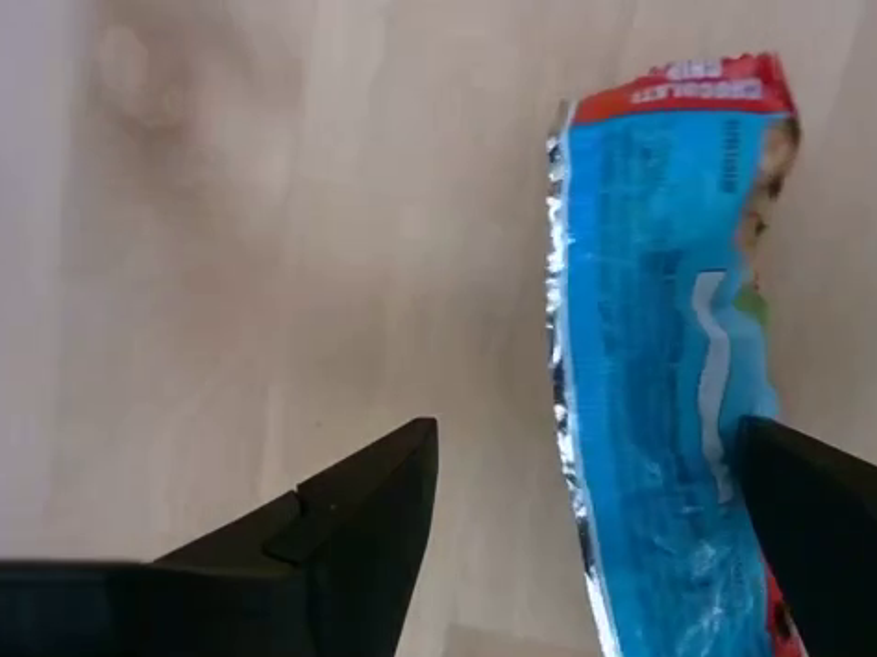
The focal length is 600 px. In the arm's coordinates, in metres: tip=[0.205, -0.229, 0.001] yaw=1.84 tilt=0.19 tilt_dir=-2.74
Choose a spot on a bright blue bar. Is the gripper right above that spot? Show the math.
Bright blue bar: pixel (668, 352)
Going straight down, the gripper lands at: (569, 443)
Offset right in the picture ≈ 0.013 m
Offset up in the picture ≈ 0.020 m
Picture right, in the arm's axes = (cos(yaw), sin(yaw)) = (cos(1.84), sin(1.84)) = (-0.266, 0.964)
Picture up, in the arm's axes = (-sin(yaw), cos(yaw)) = (-0.964, -0.266)
Move = offset right × picture right + offset up × picture up = 0.013 × (-0.266, 0.964) + 0.020 × (-0.964, -0.266) = (-0.023, 0.007) m
Goal = tip + move = (0.205, -0.229) + (-0.023, 0.007) = (0.182, -0.222) m
Distance to move = √((-0.023)² + 0.007²) = 0.024 m
Lined up (within 0.02 m)? 0.024 ≥ 0.02, so no
